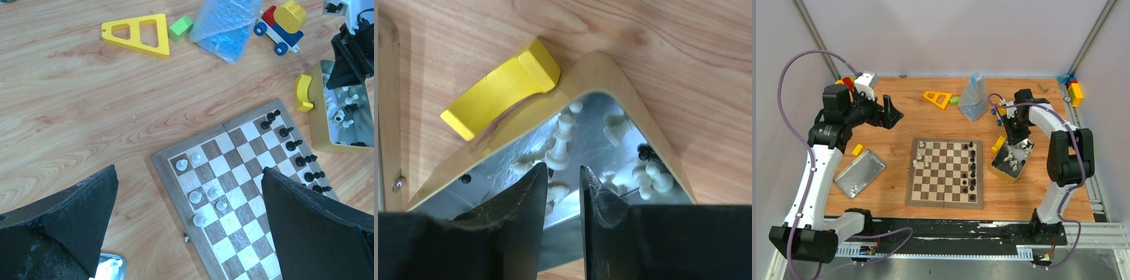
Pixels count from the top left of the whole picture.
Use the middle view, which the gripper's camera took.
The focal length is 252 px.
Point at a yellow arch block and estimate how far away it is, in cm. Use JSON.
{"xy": [503, 94], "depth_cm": 16.1}
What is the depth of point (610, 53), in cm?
15.0
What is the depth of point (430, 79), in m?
0.170
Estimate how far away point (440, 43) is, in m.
0.155
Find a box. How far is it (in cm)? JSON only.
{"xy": [602, 70], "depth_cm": 13.1}
